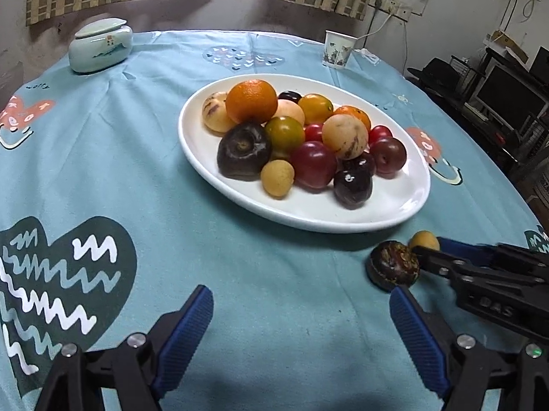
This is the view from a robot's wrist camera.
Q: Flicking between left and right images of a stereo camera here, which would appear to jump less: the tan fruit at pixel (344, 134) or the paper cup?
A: The paper cup.
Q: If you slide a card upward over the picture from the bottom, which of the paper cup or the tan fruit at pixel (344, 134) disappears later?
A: The paper cup.
